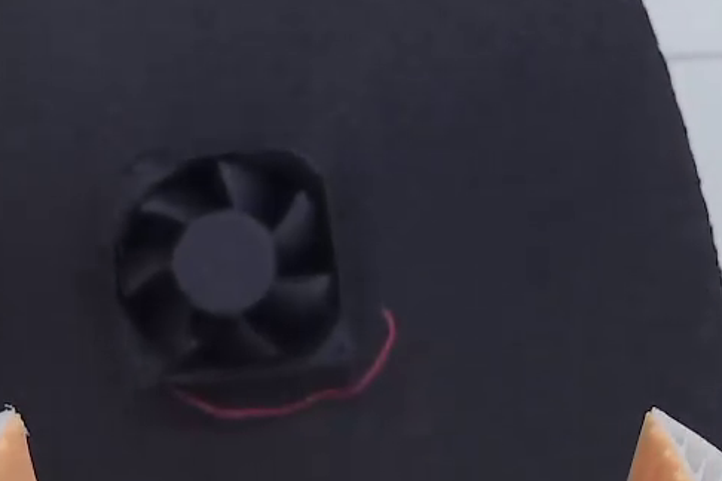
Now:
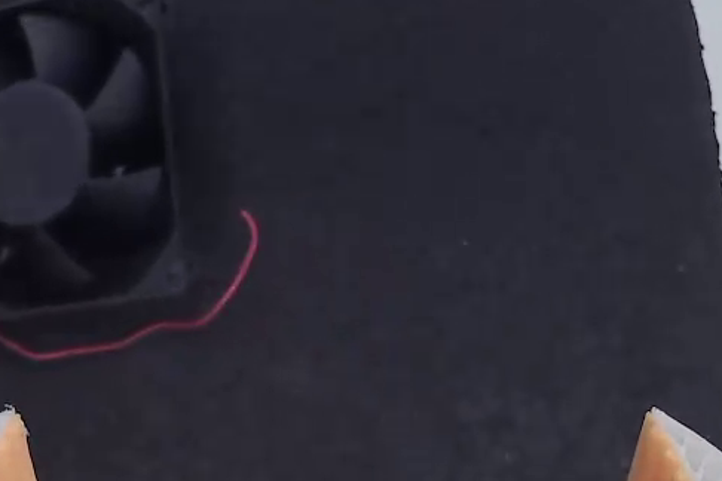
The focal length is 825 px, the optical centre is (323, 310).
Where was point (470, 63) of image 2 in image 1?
[535, 203]
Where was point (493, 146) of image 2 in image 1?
[555, 262]
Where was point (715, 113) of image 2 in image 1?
[712, 228]
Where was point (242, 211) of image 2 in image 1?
[384, 311]
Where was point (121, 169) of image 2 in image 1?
[299, 275]
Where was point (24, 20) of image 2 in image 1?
[222, 165]
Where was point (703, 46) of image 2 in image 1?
[700, 180]
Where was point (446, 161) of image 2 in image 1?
[522, 274]
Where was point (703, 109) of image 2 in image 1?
[703, 225]
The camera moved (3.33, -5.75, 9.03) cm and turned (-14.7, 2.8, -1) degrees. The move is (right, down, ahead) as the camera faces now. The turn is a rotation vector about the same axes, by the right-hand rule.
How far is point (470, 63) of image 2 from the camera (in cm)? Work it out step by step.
Same point in image 1: (535, 203)
Lens distortion: too large to triangulate
Estimated depth ≈ 25.1 cm
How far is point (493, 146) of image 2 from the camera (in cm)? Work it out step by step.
Same point in image 1: (555, 262)
Lens distortion: too large to triangulate
Estimated depth ≈ 25.5 cm
